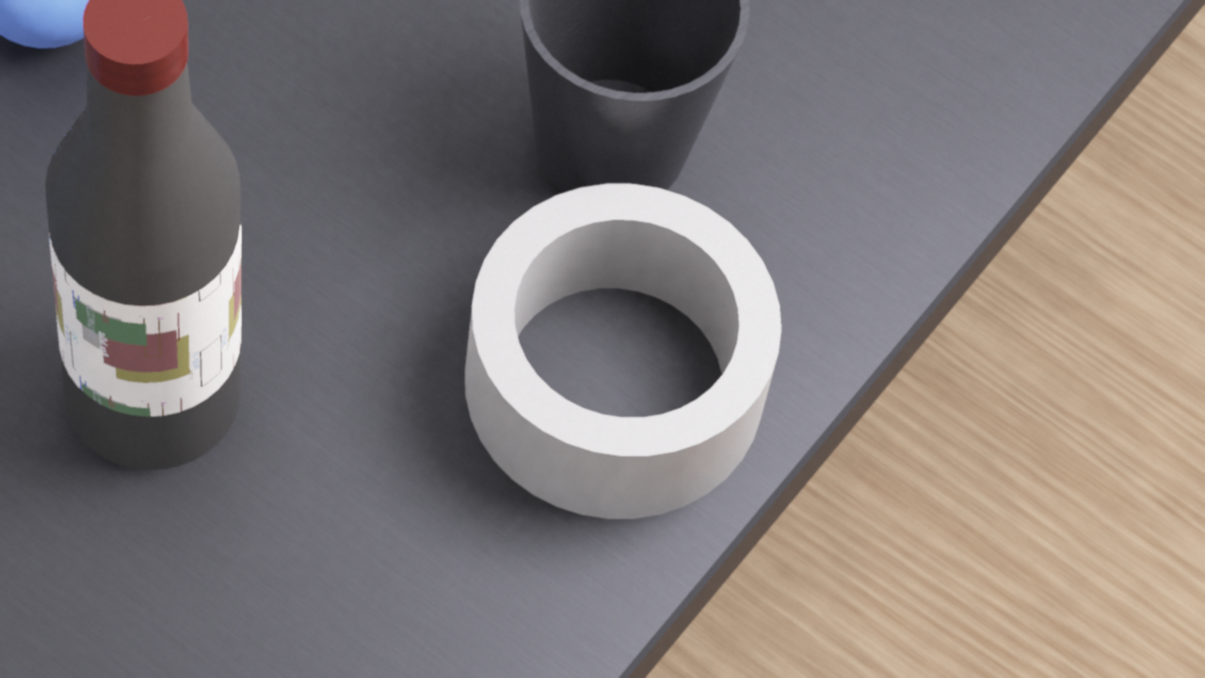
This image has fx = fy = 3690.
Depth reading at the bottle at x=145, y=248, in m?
1.12 metres
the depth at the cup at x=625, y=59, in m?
1.32 metres
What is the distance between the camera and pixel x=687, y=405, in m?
1.22 metres
